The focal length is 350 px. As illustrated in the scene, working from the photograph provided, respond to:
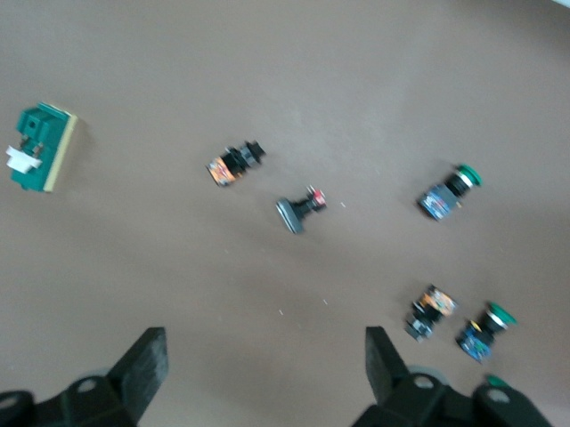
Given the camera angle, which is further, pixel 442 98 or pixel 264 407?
pixel 264 407

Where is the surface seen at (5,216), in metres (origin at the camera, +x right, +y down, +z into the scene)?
(-0.433, 0.003, 0.525)

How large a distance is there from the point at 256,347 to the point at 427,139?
39.4 centimetres

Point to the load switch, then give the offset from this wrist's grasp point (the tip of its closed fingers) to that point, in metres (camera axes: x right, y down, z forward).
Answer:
(40, 148), offset (-0.330, -0.152, 0.307)

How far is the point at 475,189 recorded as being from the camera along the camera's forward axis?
1.569 ft

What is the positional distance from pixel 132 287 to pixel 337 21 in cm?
48.8

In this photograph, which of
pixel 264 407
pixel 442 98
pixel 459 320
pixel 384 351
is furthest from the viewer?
pixel 264 407

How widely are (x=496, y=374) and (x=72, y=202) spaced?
68.4 centimetres

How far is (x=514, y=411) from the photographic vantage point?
90 mm

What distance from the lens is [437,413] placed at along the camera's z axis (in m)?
0.094

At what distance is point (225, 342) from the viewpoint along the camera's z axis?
0.527 metres

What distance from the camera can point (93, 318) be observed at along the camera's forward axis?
53.6 cm

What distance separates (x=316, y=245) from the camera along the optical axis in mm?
501

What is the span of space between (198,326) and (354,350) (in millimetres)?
240

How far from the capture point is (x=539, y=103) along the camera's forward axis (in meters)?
0.460

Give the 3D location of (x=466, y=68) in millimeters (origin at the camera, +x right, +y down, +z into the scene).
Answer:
(241, -198, 461)

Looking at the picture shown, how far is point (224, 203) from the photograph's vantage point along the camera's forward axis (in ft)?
1.646

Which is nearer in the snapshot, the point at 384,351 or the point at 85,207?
the point at 384,351
